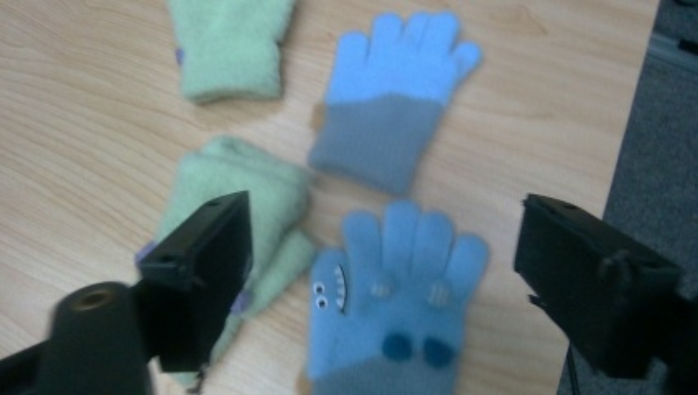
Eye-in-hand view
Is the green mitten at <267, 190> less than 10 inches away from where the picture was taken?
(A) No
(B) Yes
(B) Yes
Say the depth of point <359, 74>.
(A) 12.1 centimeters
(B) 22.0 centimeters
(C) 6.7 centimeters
(B) 22.0 centimeters
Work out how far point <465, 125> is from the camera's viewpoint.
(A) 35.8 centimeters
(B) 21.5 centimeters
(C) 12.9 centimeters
(B) 21.5 centimeters
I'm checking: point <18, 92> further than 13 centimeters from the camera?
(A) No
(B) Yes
(B) Yes
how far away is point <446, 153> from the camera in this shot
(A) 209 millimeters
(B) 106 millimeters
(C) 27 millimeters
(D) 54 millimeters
(A) 209 millimeters
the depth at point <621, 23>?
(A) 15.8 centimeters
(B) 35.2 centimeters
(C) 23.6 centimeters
(C) 23.6 centimeters
